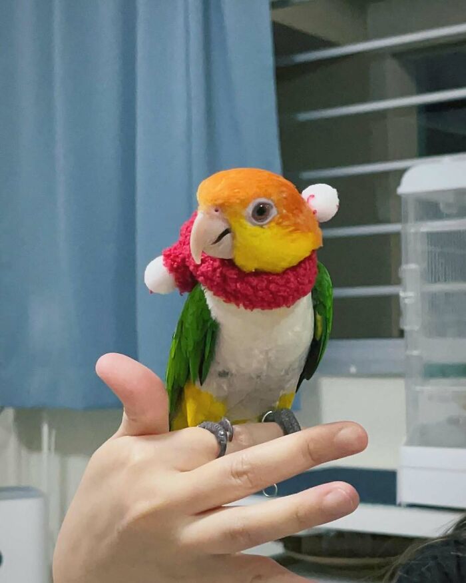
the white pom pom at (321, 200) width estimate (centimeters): 1.7
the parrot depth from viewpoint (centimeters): 47.6
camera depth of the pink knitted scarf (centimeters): 47.5
